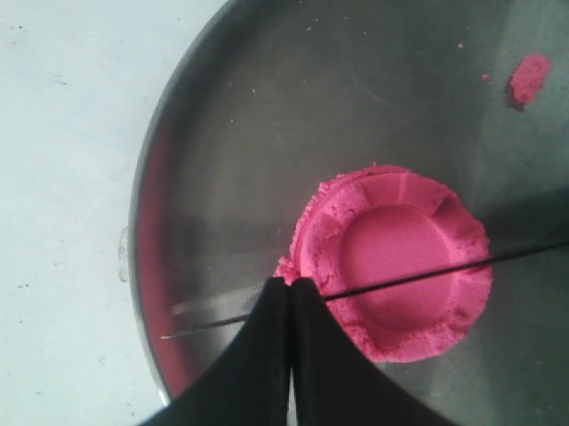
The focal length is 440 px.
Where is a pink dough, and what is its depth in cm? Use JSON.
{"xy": [528, 77], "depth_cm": 18.1}
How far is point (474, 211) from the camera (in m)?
0.18
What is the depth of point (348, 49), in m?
0.18
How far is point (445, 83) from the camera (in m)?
0.18
